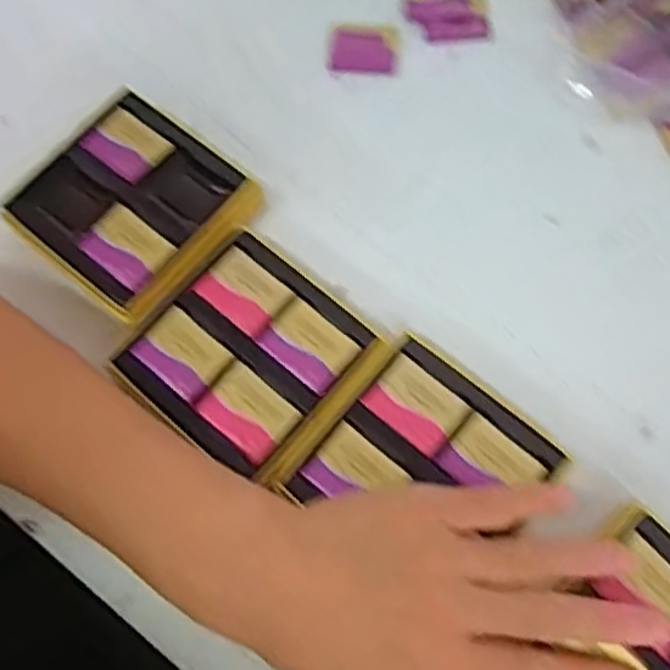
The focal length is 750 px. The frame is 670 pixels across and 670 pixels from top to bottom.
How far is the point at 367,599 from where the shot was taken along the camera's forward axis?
28.1 cm

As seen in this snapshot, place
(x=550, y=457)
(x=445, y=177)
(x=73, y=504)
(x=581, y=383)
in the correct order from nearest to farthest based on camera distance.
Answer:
(x=73, y=504) → (x=550, y=457) → (x=581, y=383) → (x=445, y=177)

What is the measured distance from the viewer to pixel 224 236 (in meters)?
0.374

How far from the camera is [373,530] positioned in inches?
11.33

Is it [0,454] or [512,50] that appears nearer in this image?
[0,454]

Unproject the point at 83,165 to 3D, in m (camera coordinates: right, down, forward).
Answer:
(-0.131, -0.089, 0.388)

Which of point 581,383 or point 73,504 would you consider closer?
point 73,504

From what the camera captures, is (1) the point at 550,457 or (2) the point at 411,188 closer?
(1) the point at 550,457

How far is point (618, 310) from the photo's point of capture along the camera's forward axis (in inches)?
14.95

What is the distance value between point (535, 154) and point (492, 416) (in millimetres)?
159

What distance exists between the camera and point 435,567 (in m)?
0.285

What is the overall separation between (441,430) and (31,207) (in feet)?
0.778

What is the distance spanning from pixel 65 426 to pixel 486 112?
0.280m

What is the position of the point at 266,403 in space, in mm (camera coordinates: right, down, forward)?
(-31, 31, 345)

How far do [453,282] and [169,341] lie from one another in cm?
14.8

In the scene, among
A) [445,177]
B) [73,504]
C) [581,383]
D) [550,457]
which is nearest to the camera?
[73,504]

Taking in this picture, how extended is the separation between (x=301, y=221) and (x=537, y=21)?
18.6 cm

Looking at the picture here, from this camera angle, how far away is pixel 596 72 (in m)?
0.409

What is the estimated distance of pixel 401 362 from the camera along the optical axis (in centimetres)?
35.1

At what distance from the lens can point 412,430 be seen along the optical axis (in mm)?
342

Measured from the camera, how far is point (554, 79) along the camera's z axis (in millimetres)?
407

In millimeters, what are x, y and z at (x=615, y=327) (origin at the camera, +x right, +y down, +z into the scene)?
(143, -4, 377)

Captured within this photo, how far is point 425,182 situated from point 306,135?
0.078 m
